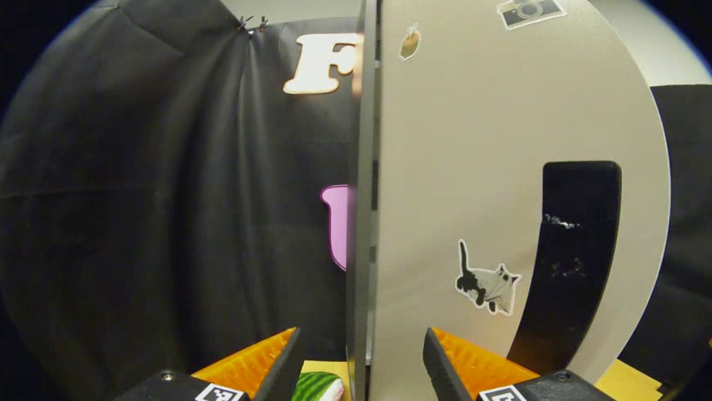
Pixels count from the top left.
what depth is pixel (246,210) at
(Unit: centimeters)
72.7 centimeters
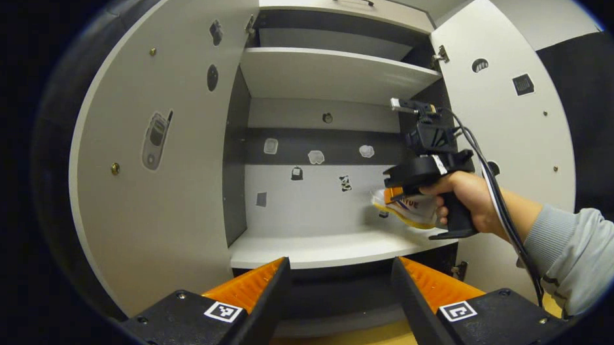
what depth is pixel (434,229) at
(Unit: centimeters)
42.8 centimeters
